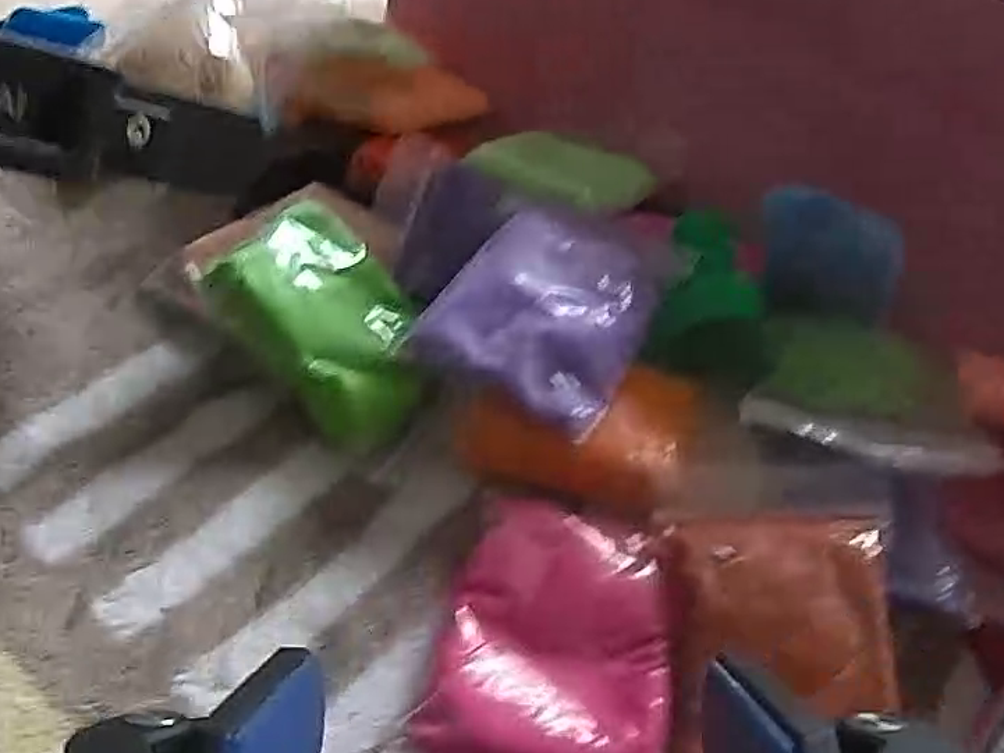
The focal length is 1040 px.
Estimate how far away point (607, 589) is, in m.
0.185
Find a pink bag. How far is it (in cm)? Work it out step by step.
Position in the image: (546, 702)
Edge pixels: (451, 623), (670, 692)
Size in the image = √((670 - 451)² + (692 - 623)²) = 230 px
Physical size ≈ 4.0 cm
Depth = focal length × physical size / size in the image = 1040 × 4.0 / 230 = 18.1 cm
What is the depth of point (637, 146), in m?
0.294
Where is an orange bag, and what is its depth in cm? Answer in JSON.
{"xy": [624, 469], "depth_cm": 20.4}
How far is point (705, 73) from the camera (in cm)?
26.9
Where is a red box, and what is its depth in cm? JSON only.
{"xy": [748, 4], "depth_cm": 25.3}
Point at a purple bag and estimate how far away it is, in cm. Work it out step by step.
Position in the image: (546, 312)
Edge pixels: (462, 270), (635, 355)
Size in the image = √((635 - 462)² + (355 - 270)²) = 193 px
Physical size ≈ 4.0 cm
Depth = focal length × physical size / size in the image = 1040 × 4.0 / 193 = 21.6 cm
